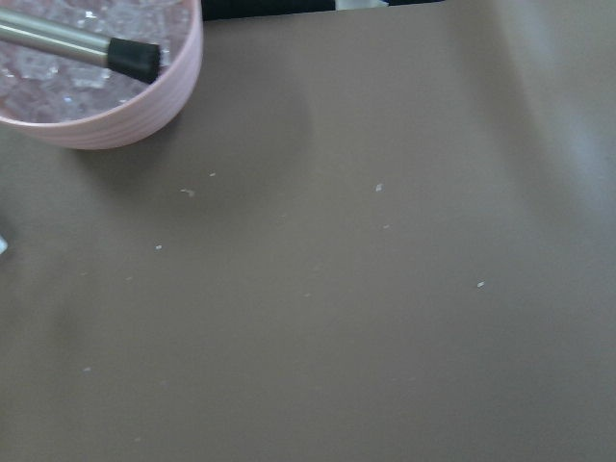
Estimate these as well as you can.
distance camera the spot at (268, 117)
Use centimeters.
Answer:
42.3
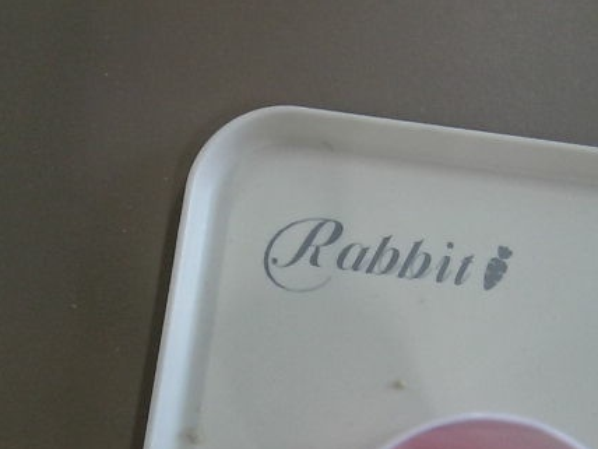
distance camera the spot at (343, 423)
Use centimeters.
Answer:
21.6
